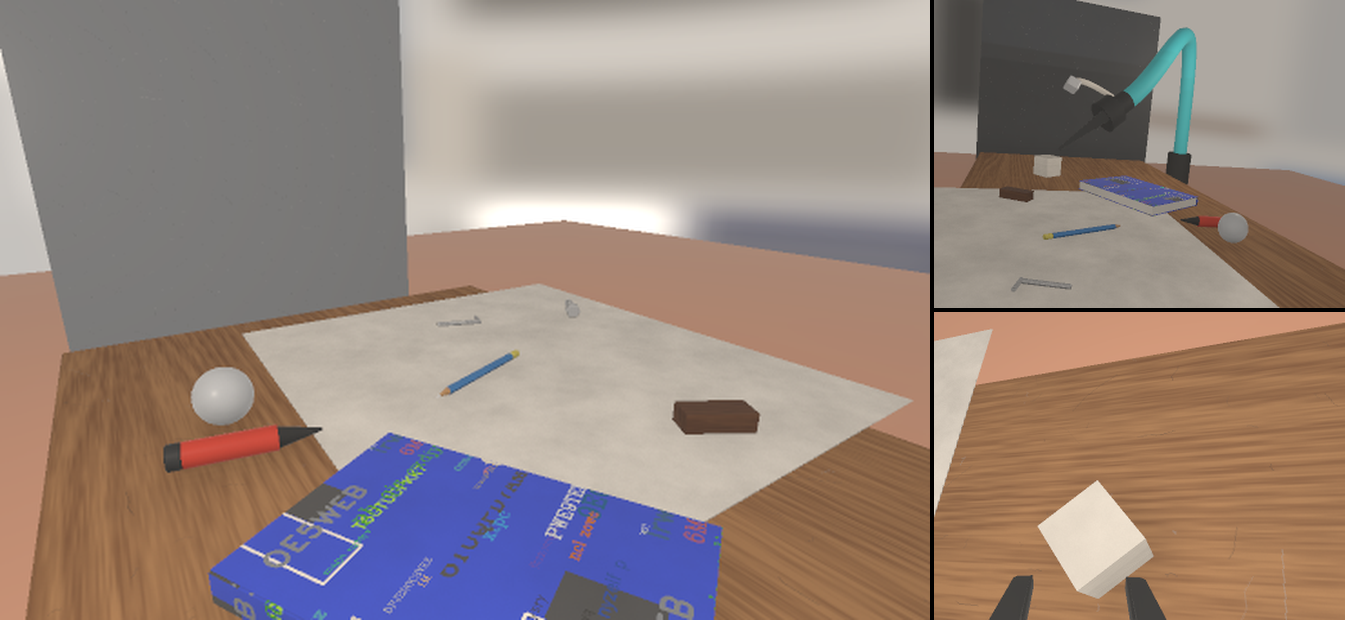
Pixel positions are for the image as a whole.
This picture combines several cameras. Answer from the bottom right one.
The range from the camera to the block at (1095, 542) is 16 centimeters.
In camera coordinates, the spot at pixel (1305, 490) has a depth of 21 centimeters.
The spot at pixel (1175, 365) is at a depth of 27 centimeters.
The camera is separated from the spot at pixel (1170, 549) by 20 centimeters.
